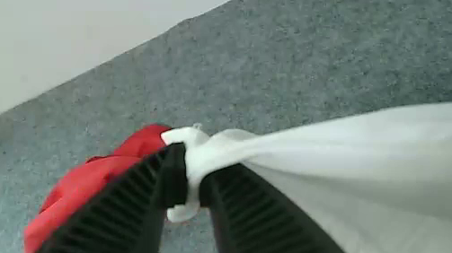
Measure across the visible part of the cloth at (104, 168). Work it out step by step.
Real size ~ 18.1 cm
Edge pixels: (24, 234), (158, 125)
Size in the image = sqrt((158 - 24)**2 + (234 - 125)**2) = 173 px
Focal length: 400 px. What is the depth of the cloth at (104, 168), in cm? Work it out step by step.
Distance from the camera = focal length * real size / size in the image = 400 * 18.1 / 173 = 41.8 cm
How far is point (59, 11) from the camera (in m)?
0.55
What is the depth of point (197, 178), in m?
0.12
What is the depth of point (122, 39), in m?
0.60
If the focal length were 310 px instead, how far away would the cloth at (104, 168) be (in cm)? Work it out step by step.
Distance from the camera = focal length * real size / size in the image = 310 * 18.1 / 173 = 32.4 cm
